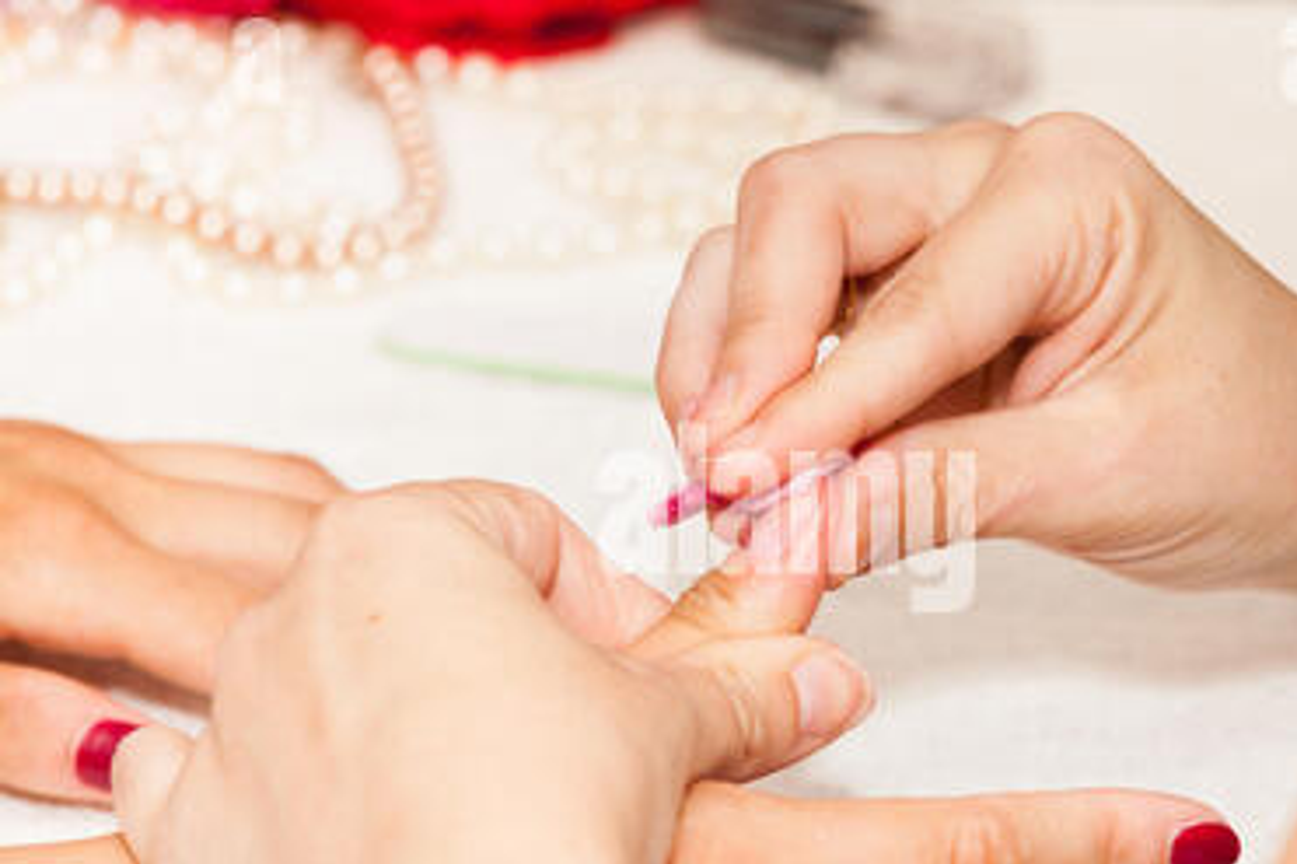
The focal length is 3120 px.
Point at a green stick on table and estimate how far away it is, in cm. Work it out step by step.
Location: (512, 369)
Edges: (379, 348), (651, 390)
Apparent span = √((651 − 379)² + (390 − 348)²) = 275 px
True span ≈ 6.0 cm
Distance = focal length × true span / apparent span = 3120 × 6.0 / 275 = 68.1 cm
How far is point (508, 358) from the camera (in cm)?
68.1
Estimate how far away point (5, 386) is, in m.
0.675
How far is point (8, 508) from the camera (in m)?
0.619
